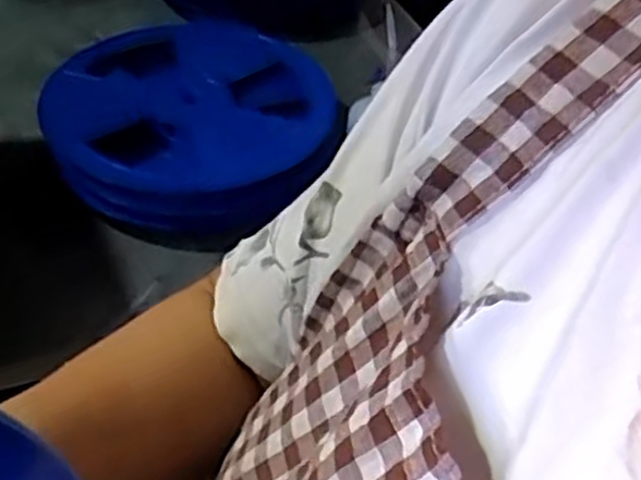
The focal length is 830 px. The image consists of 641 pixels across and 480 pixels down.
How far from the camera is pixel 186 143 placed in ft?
2.979

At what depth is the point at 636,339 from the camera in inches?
7.70

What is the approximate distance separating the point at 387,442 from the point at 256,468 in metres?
0.081

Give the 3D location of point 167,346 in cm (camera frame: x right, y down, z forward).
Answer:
(-6.6, 4.6, 35.5)

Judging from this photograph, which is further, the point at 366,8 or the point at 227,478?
the point at 366,8

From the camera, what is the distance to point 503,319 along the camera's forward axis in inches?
8.83

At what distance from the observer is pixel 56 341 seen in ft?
2.973

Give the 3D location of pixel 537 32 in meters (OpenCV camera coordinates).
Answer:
(0.064, -0.062, 0.249)

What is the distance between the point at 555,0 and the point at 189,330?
0.205 metres

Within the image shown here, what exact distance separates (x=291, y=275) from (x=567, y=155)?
130mm

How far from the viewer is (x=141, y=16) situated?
1.240 meters

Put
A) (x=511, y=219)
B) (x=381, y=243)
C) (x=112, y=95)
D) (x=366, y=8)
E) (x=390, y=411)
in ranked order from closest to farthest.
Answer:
(x=390, y=411) → (x=511, y=219) → (x=381, y=243) → (x=112, y=95) → (x=366, y=8)

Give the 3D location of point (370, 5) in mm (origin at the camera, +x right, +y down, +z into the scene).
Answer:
(73, -345, 1235)

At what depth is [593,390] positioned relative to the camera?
20.1 cm

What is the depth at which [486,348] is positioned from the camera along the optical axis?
0.227 m

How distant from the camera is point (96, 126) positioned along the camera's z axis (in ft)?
2.942

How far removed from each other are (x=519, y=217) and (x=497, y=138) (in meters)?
0.024

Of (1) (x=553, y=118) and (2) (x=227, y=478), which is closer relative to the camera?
(1) (x=553, y=118)

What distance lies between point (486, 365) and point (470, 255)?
0.036 meters

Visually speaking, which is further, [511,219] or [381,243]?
[381,243]

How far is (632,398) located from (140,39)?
933 millimetres

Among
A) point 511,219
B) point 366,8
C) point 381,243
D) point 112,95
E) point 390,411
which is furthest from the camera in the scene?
point 366,8

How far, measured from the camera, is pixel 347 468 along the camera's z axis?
0.225m
